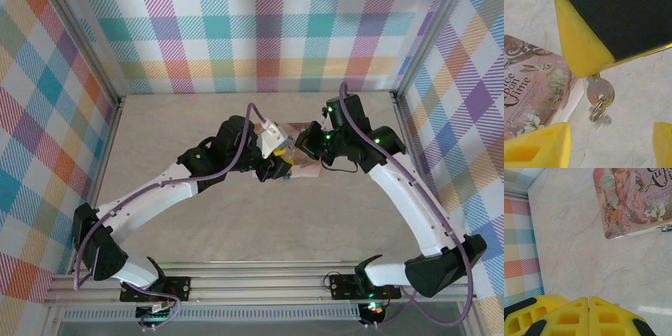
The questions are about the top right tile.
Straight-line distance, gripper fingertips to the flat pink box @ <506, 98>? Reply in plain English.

Straight-line range from the fingertips to the flat pink box @ <506, 98>: 266 mm.

